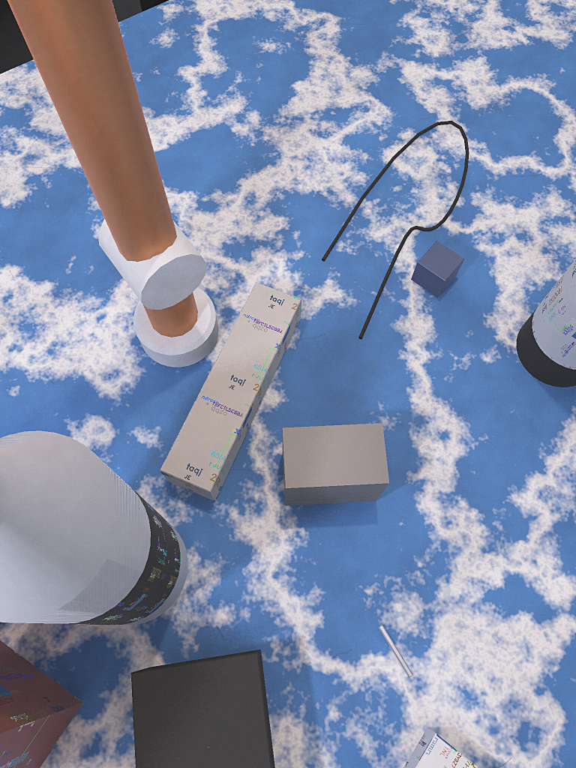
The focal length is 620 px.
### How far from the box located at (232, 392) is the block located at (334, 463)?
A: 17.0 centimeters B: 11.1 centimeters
B: 11.1 centimeters

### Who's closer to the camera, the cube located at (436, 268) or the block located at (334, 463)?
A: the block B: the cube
A: the block

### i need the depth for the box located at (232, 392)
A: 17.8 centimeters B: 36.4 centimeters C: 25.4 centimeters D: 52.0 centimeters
D: 52.0 centimeters

